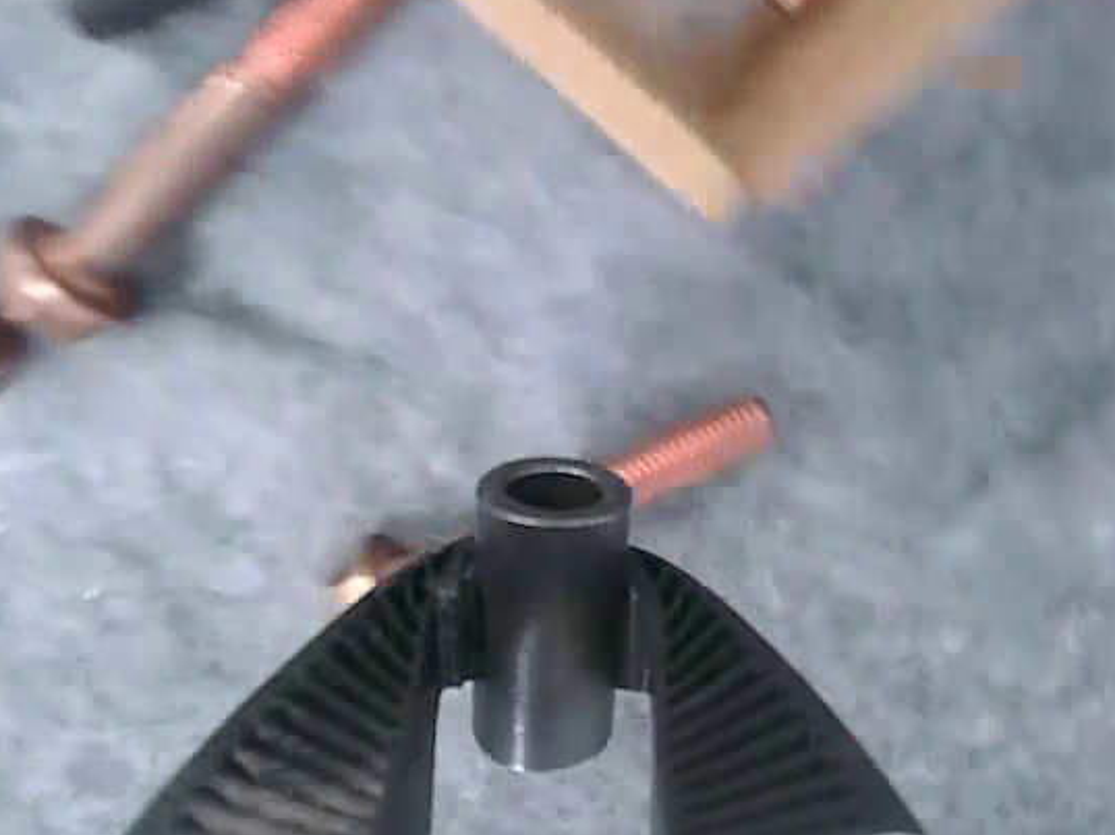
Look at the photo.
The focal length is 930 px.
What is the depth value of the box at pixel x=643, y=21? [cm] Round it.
13 centimeters
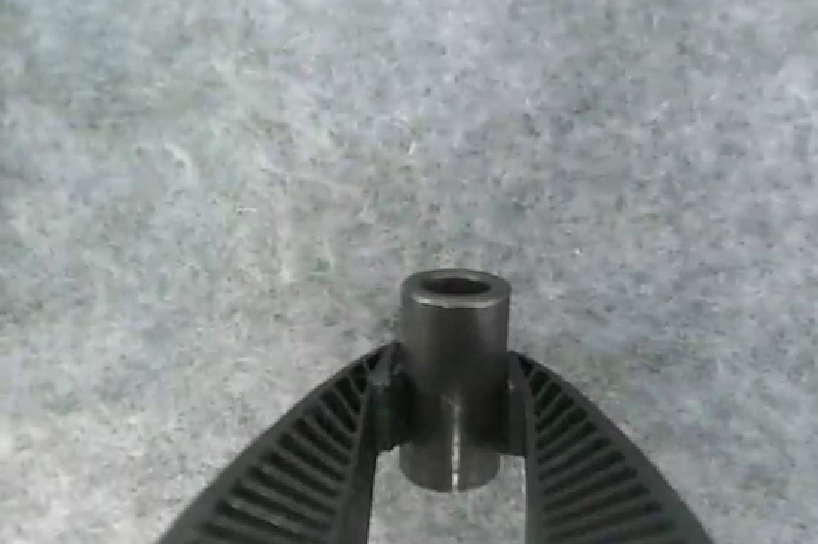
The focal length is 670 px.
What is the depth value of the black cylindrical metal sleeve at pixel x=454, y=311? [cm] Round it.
11 centimeters
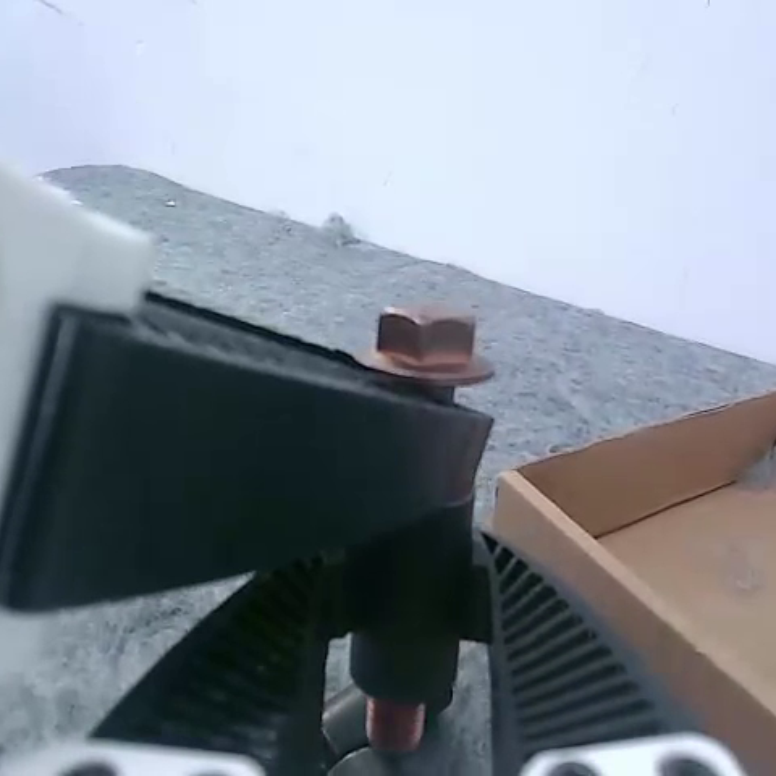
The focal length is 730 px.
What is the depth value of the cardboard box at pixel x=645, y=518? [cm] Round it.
27 centimeters
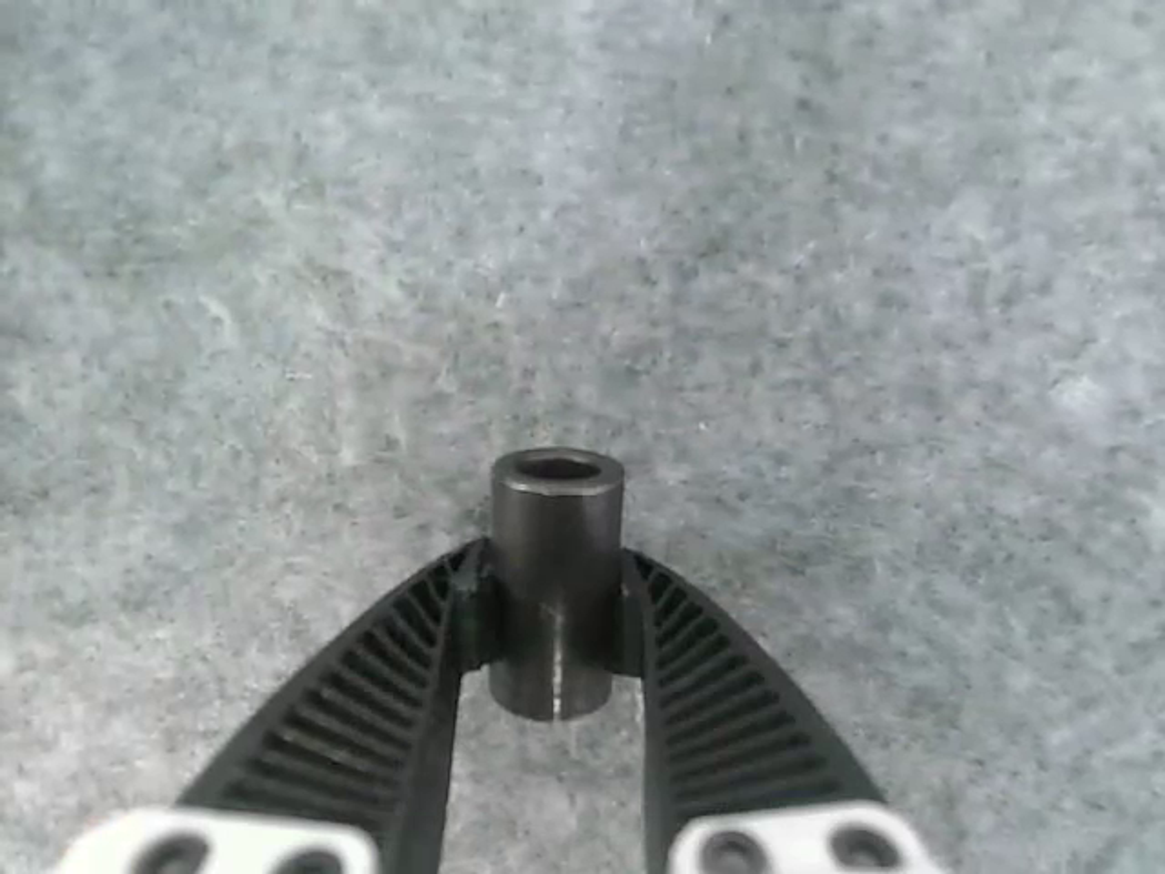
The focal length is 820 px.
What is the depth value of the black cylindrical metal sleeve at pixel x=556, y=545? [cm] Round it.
12 centimeters
